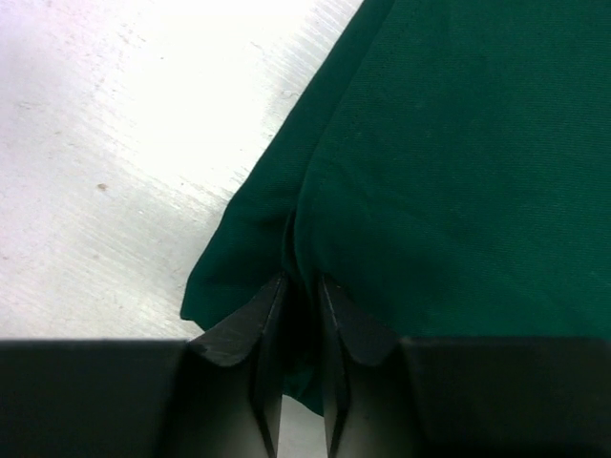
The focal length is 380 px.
<question>Which one's further back, the surface at (267,67) or the surface at (468,434)?</question>
<answer>the surface at (267,67)</answer>
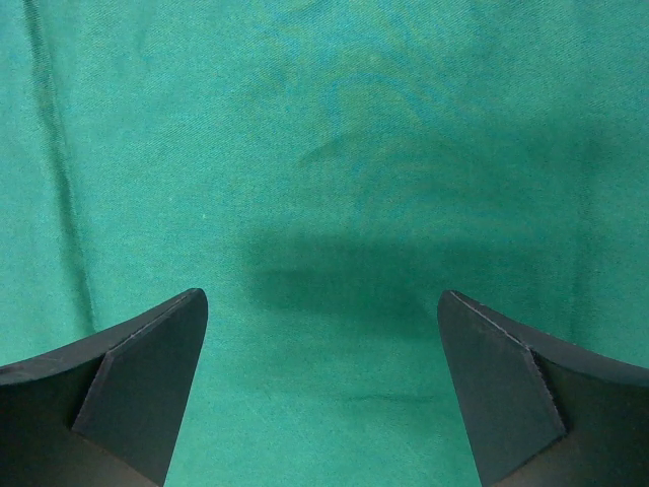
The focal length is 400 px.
<question>Which one's further back, the surface at (160,447) or the surface at (630,101)?</question>
<answer>the surface at (630,101)</answer>
